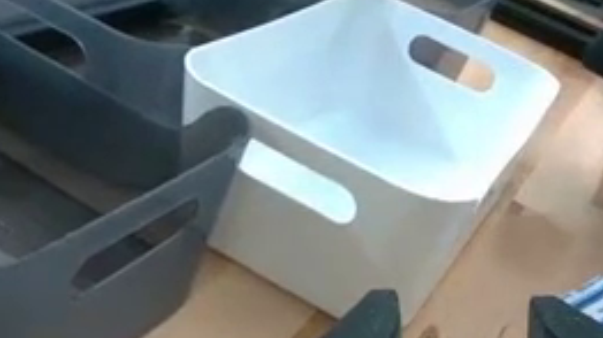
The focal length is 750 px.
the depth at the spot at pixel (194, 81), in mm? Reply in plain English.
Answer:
The camera sees the spot at pixel (194, 81) at a depth of 319 mm.
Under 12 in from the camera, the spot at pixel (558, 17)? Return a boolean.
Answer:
false
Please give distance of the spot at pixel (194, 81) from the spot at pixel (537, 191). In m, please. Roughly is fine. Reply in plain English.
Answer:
A string stretched from the spot at pixel (194, 81) to the spot at pixel (537, 191) would measure 0.27 m.
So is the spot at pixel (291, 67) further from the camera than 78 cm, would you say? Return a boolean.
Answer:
false
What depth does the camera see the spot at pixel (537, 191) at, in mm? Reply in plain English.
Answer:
The z-distance from the camera to the spot at pixel (537, 191) is 486 mm.
